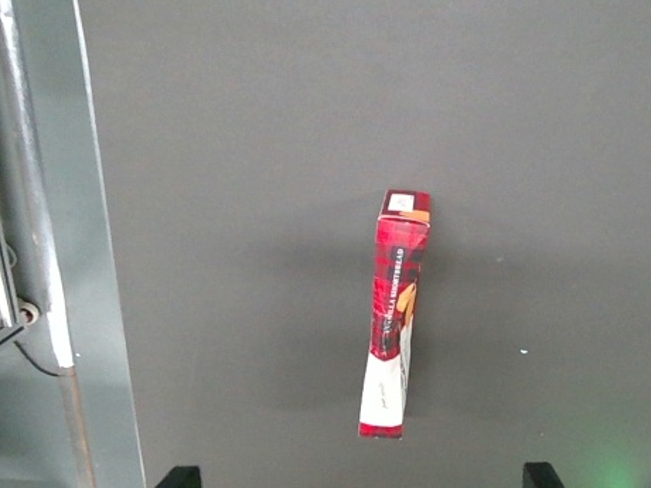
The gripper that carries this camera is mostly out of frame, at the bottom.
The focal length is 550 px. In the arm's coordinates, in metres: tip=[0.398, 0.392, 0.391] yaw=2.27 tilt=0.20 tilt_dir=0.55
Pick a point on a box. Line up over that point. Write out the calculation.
Box: pixel (402, 228)
Spot straight below the gripper: (392, 227)
Gap right in the picture ~ 0.009 m
Gap up in the picture ~ -0.001 m
Picture right, in the arm's axes = (cos(yaw), sin(yaw)) = (cos(2.27), sin(2.27)) = (-0.644, 0.765)
Picture up, in the arm's axes = (-sin(yaw), cos(yaw)) = (-0.765, -0.644)
Move = gap right * picture right + gap up * picture up = 0.009 * (-0.644, 0.765) + (-0.001) * (-0.765, -0.644) = (-0.005, 0.008) m
New position = tip + move = (0.398, 0.392) + (-0.005, 0.008) = (0.393, 0.400) m
Length of the move = sqrt((-0.005)**2 + 0.008**2) = 0.009 m
Lined up before the move (within 0.02 m)? 0.009 < 0.02, so yes
